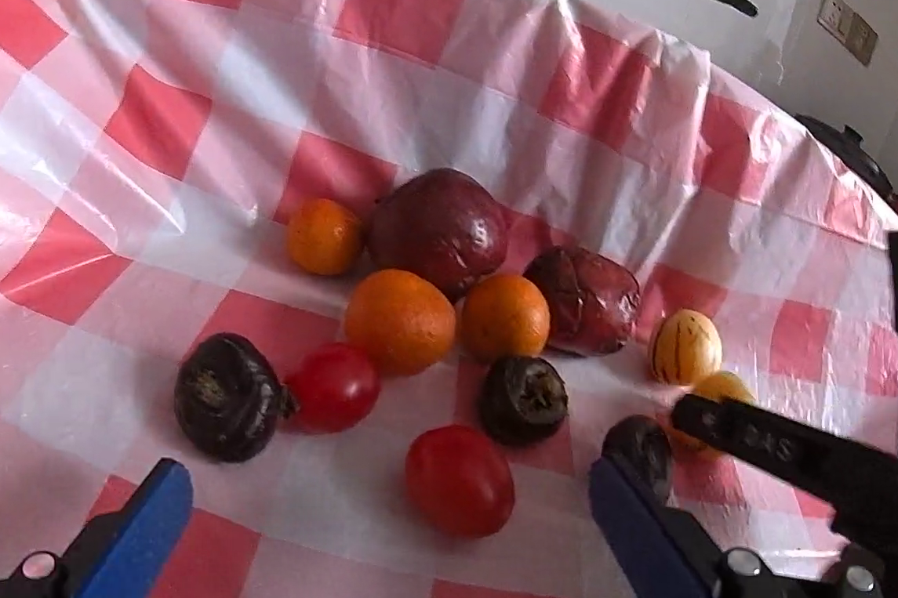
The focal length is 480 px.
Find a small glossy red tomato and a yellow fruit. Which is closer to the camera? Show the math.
Small glossy red tomato: pixel (458, 477), depth ≈ 14.3 cm
Yellow fruit: pixel (685, 350), depth ≈ 22.3 cm
Depths: 14.3 < 22.3
Answer: small glossy red tomato
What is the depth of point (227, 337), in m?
0.155
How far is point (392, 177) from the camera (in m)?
0.252
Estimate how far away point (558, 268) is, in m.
0.224
